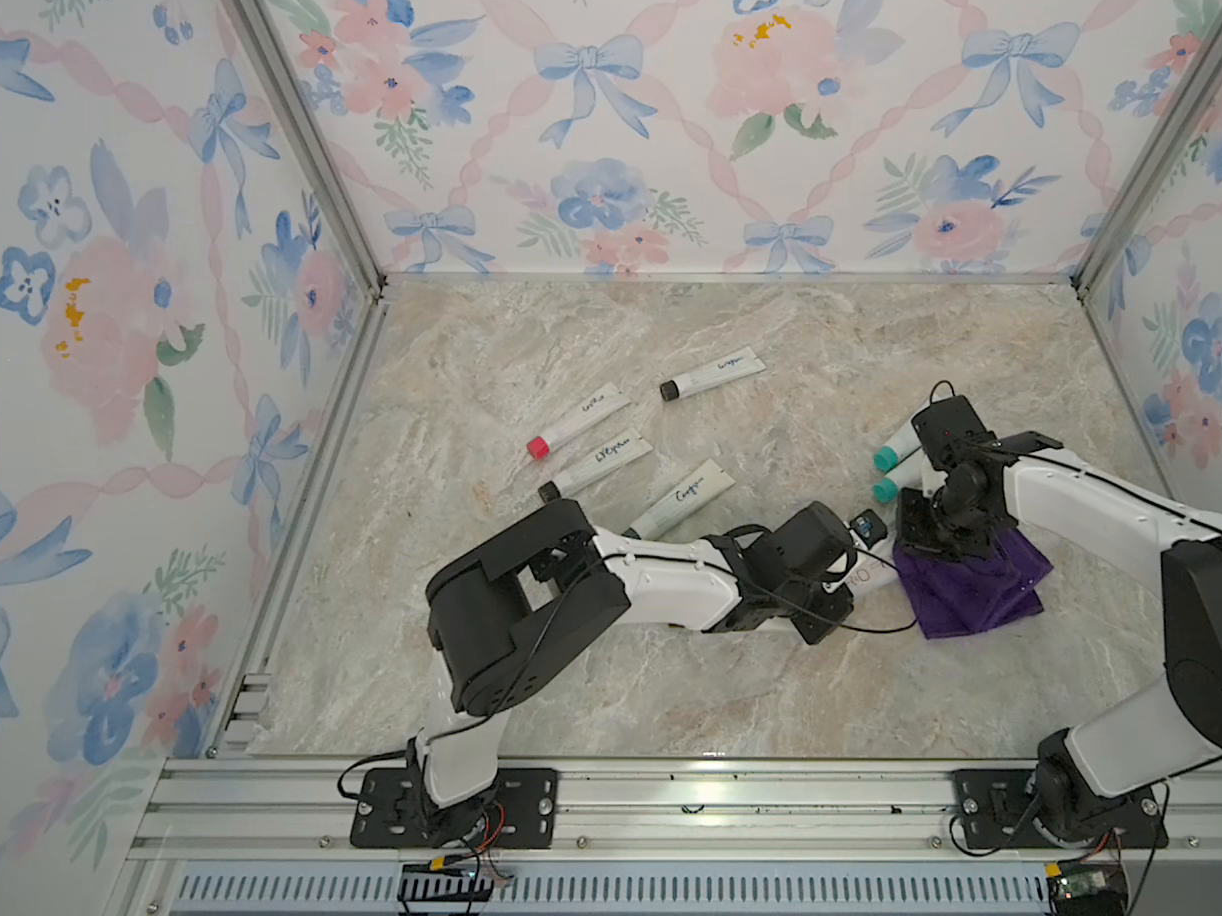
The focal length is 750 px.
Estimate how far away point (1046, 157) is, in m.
1.09
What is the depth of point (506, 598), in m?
0.51
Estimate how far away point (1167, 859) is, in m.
0.73
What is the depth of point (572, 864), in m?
0.74
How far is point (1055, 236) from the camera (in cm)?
120.5
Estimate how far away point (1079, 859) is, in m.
0.73
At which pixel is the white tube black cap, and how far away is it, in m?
(746, 364), 1.114 m
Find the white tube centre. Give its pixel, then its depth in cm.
(712, 481), 99.3 cm
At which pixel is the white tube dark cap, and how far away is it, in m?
(626, 448), 1.023 m
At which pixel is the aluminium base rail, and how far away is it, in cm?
(896, 828), 75.4 cm
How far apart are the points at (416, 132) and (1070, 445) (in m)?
1.02
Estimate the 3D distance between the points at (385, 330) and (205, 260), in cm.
35.5
